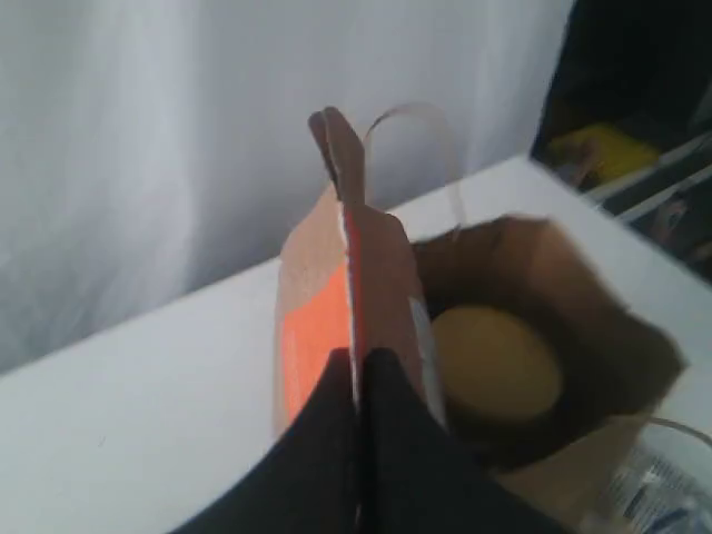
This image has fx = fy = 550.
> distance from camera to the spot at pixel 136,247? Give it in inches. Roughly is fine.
The distance from the camera to the spot at pixel 136,247 is 29 in.
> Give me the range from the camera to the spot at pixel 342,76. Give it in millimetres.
From the viewpoint of this photo, the spot at pixel 342,76 is 740 mm away.
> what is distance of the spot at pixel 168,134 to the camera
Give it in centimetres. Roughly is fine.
In camera coordinates, the spot at pixel 168,134 has a depth of 67 cm.
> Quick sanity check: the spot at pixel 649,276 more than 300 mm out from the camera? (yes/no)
yes
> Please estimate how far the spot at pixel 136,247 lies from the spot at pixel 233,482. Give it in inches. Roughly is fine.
distance from the spot at pixel 136,247 to the spot at pixel 233,482 is roughly 14 in
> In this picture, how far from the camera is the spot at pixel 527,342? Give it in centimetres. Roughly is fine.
The camera is separated from the spot at pixel 527,342 by 37 cm.
